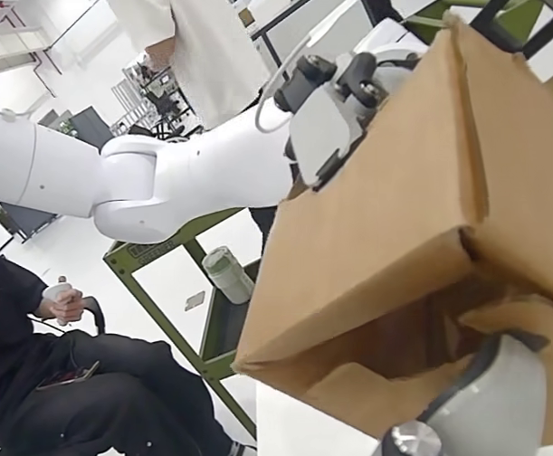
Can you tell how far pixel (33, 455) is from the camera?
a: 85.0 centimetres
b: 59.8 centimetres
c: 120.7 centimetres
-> a
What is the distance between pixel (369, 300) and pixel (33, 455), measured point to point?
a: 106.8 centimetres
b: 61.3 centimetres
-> a
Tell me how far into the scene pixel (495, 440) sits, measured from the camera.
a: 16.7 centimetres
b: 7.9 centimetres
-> b
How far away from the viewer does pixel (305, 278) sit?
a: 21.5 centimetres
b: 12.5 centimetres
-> b
